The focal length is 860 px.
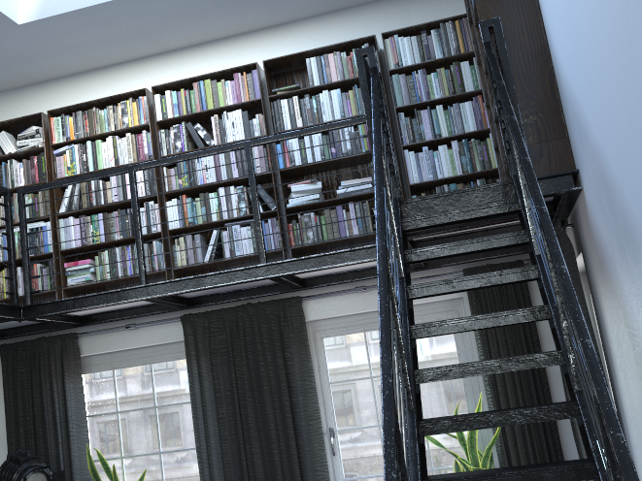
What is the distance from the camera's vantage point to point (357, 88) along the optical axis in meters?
6.24

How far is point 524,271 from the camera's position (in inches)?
140

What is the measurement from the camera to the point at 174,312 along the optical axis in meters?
6.55

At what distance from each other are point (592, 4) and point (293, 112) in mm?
3551

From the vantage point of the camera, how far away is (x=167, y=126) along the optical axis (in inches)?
261

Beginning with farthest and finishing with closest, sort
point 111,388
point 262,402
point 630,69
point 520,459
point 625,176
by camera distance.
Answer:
point 111,388 → point 262,402 → point 520,459 → point 625,176 → point 630,69

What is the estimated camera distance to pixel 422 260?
3.94 m

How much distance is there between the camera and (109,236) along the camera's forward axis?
21.2 feet

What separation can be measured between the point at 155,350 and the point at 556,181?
367 centimetres

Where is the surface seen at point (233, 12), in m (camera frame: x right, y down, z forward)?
(-0.65, -1.71, 6.36)

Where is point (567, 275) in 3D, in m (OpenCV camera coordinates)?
(0.75, 0.11, 2.72)

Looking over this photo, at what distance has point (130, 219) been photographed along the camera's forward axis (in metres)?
6.44

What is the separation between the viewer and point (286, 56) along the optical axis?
20.9 feet

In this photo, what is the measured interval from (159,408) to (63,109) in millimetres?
2480

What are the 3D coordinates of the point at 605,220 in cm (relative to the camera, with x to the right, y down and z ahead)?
(115, -8, 360)

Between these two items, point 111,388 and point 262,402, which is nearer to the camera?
point 262,402

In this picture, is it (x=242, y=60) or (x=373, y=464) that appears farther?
(x=242, y=60)

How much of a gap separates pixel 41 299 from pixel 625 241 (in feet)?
16.0

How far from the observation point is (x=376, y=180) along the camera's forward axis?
3.45 metres

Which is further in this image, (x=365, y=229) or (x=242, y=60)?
(x=242, y=60)

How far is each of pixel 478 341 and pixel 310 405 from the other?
4.10 ft

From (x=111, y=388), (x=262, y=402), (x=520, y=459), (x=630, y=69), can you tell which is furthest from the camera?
(x=111, y=388)

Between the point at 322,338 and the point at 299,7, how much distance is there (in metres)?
2.50
